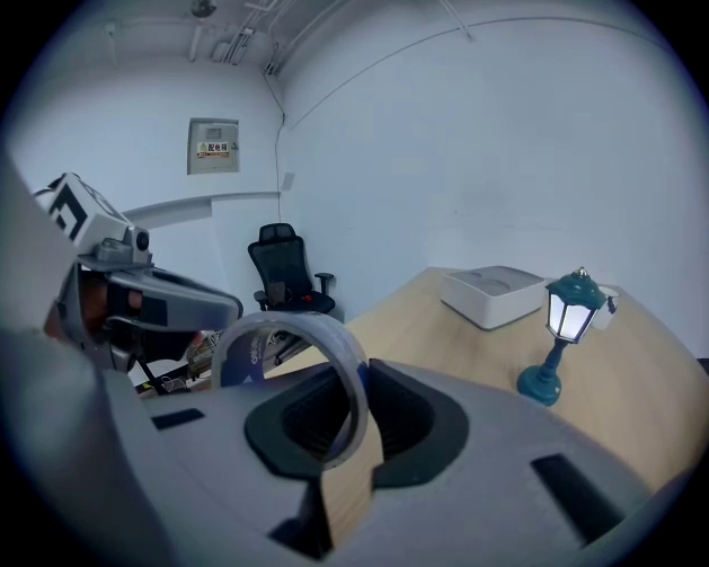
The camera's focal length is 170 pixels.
Which sits closer to the camera, the surface at <285, 352> or the surface at <337, 162>, in this frame?
A) the surface at <337, 162>
B) the surface at <285, 352>
A
How far is the surface at <325, 189> from where the picture was taken?
A) 1.22 metres
B) 0.63 metres
A
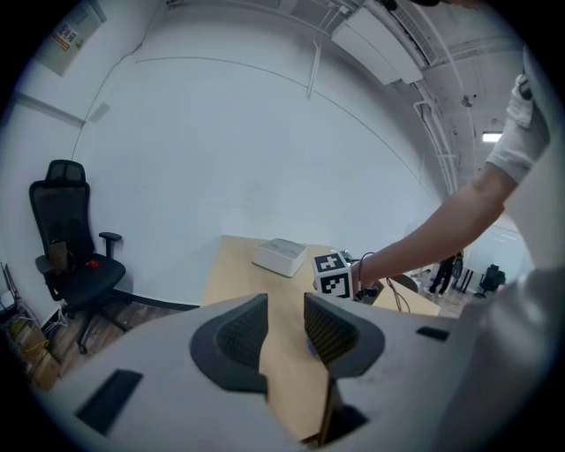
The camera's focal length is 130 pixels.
Which sits closer to the camera, the surface at <217, 287> or the surface at <272, 332>, in this frame?
A) the surface at <272, 332>
B) the surface at <217, 287>
A
How far is the surface at <269, 263> from where the picture was taken?
A) 0.56 metres
B) 1.06 metres
A
